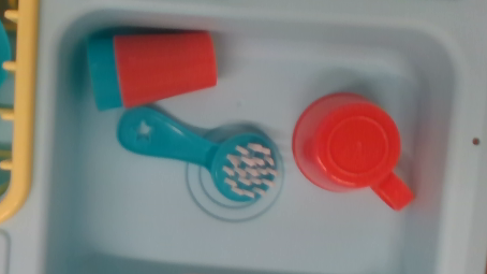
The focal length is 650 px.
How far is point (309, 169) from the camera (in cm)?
37.2
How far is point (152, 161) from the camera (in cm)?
39.2
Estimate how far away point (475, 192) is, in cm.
33.1
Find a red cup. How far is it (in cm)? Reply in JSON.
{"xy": [347, 140], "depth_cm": 34.6}
